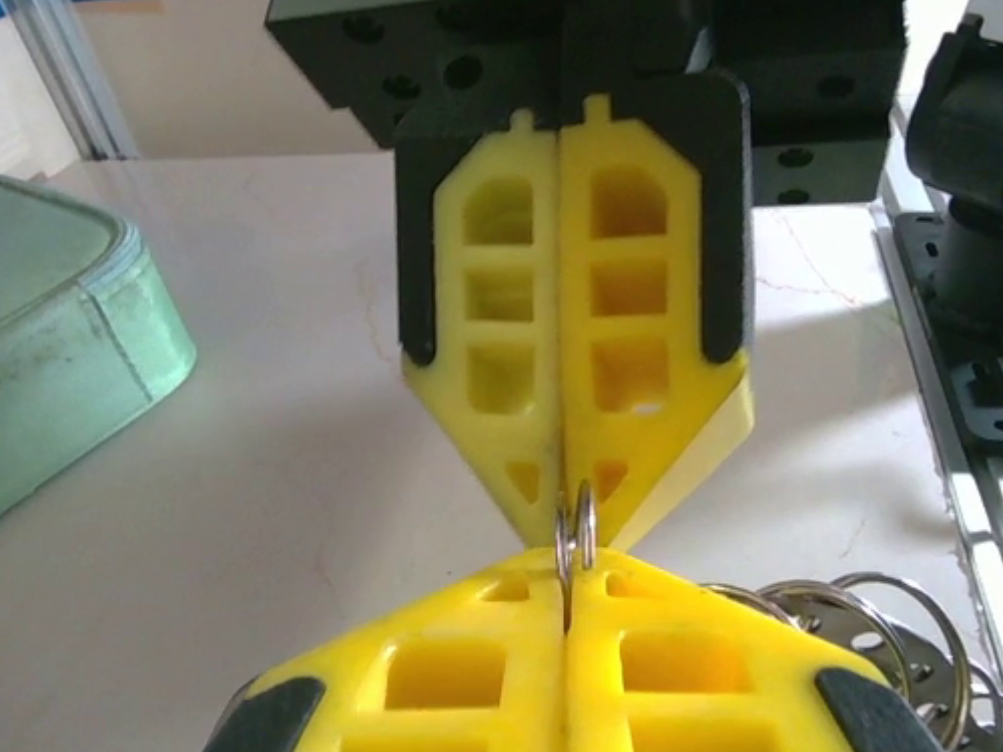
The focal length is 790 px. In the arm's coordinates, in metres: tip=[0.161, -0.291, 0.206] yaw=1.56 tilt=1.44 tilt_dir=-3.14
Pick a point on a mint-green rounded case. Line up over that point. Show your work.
Mint-green rounded case: pixel (49, 333)
Spot straight below the gripper: below the image
Offset right in the image ≈ -0.261 m
Offset up in the image ≈ 0.243 m
Image right, in the arm's axes = (cos(yaw), sin(yaw)) = (cos(1.56), sin(1.56)) = (0.011, 1.000)
Image up, in the arm's axes = (-sin(yaw), cos(yaw)) = (-1.000, 0.011)
Move = offset right * image right + offset up * image up = -0.261 * (0.011, 1.000) + 0.243 * (-1.000, 0.011) = (-0.246, -0.258) m
Goal = tip + move = (0.161, -0.291) + (-0.246, -0.258) = (-0.085, -0.549) m
Length of the move = sqrt((-0.246)^2 + (-0.258)^2) = 0.356 m
Already lined up (within 0.02 m)? 0.356 >= 0.02, so no
